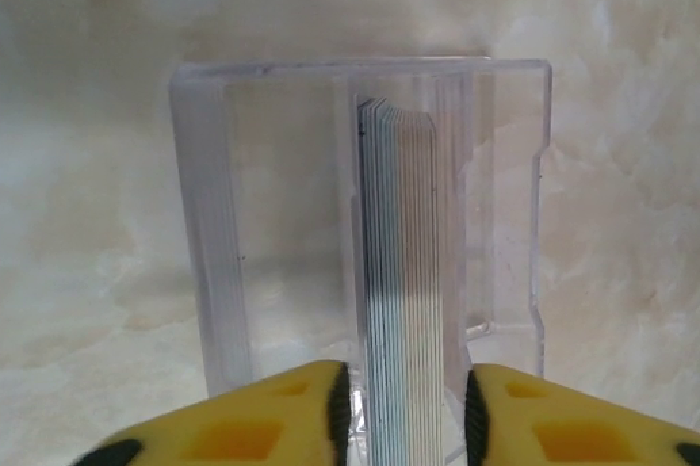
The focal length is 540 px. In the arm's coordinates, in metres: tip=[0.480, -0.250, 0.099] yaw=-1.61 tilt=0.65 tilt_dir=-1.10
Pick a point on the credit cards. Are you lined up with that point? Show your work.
Credit cards: at (402, 297)
Going straight down, the gripper lands at: (369, 356)
Error right in the image: about 0.007 m
Error up in the image: about 0.012 m
Image right, in the arm's axes = (cos(yaw), sin(yaw)) = (cos(-1.61), sin(-1.61)) = (-0.039, -0.999)
Image up, in the arm's axes = (-sin(yaw), cos(yaw)) = (0.999, -0.039)
Move = error right * image right + error up * image up = 0.007 * (-0.039, -0.999) + 0.012 * (0.999, -0.039) = (0.012, -0.007) m
Target = tip + move = (0.480, -0.250) + (0.012, -0.007) = (0.492, -0.257) m
Length of the move = sqrt(0.012^2 + (-0.007)^2) = 0.014 m
Lined up (within 0.02 m)? 0.014 < 0.02, so yes
